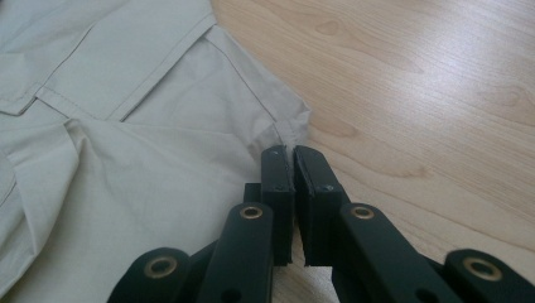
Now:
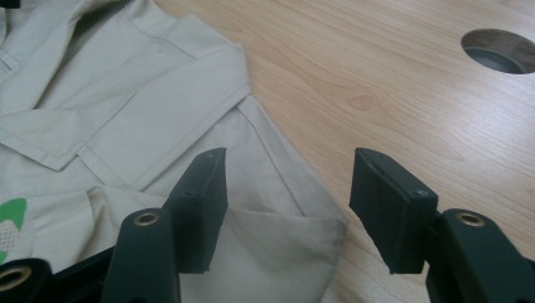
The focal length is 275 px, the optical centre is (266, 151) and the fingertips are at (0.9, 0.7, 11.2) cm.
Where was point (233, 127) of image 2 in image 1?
[204, 56]
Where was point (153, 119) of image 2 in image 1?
[116, 53]
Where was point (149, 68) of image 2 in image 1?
[100, 4]
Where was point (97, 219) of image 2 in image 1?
[80, 152]
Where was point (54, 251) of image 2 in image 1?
[41, 182]
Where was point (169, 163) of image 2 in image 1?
[143, 95]
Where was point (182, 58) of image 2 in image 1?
out of view
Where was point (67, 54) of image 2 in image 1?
out of view
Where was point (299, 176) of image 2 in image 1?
[275, 95]
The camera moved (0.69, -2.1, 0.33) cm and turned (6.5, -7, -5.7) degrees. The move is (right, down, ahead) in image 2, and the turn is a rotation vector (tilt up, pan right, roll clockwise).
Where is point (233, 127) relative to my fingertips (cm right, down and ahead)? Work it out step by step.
Match in image 1: (204, 56)
Lens distortion: small
Without the rotation = (204, 56) rotated by (-6.5, 7, 5.7) degrees = (248, 87)
Parallax in y = 87 - 127 = -40 px
Pixels from centre = 87 - 151 = -64 px
Depth = (focal length * move down - pixels from centre * move ahead) / parallax = (275 * (-2.1) - (-64) * 0.33) / (-40) = (-577.5 - (-21.12)) / (-40) = -556.38 / (-40) = 13.9 cm
Right of the camera = (x - centre x) * depth / focal length = (233 - 266) * 13.9 / 275 = -1.7 cm
Down from the camera = (y - centre y) * depth / focal length = (127 - 151) * 13.9 / 275 = -1.2 cm
From the fingertips = (right, down, depth) - fingertips = (-1.7, -1.2, 13.9) - (0.9, 0.7, 11.2) = (-2.6, -1.9, 2.7) cm
If I closed now, would that point be between the fingertips? no
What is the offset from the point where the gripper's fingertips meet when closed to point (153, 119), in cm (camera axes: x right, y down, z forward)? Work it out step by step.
Match in image 1: (116, 53)
Lens distortion: small
Without the rotation = (116, 53) rotated by (-6.5, 7, 5.7) degrees = (169, 80)
Parallax in y = 80 - 119 = -39 px
Pixels from centre = 80 - 151 = -71 px
Depth = (focal length * move down - pixels from centre * move ahead) / parallax = (275 * (-2.1) - (-71) * 0.33) / (-39) = (-577.5 - (-23.43)) / (-39) = -554.07 / (-39) = 14.2 cm
Right of the camera = (x - centre x) * depth / focal length = (153 - 266) * 14.2 / 275 = -5.8 cm
Down from the camera = (y - centre y) * depth / focal length = (119 - 151) * 14.2 / 275 = -1.7 cm
From the fingertips = (right, down, depth) - fingertips = (-5.8, -1.7, 14.2) - (0.9, 0.7, 11.2) = (-6.7, -2.4, 3.0) cm
If I closed now, would that point be between the fingertips? no
